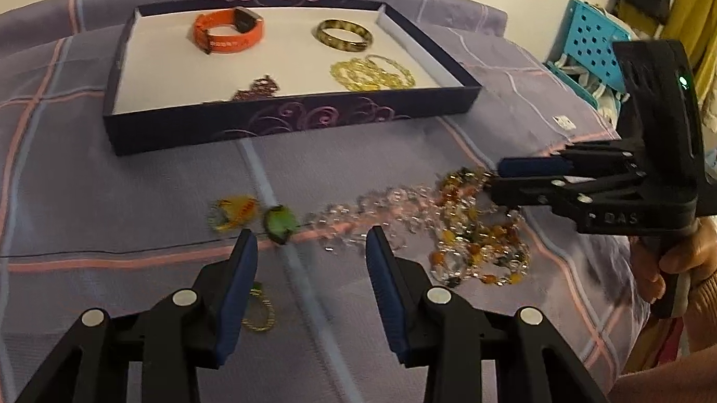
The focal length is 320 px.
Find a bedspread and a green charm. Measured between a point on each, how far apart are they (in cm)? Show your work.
Bedspread: pixel (48, 183), depth ≈ 14.6 cm
Green charm: pixel (279, 224), depth ≈ 15.6 cm
Difference in the image plane ≈ 14.6 cm
Depth difference = 15.6 − 14.6 = 1.0 cm
Straight-line distance = √(difference in the image plane² + depth difference²) = √(14.6² + 1.0²) = 14.6 cm
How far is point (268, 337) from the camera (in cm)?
12.1
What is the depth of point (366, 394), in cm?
10.7
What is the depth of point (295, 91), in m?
0.246
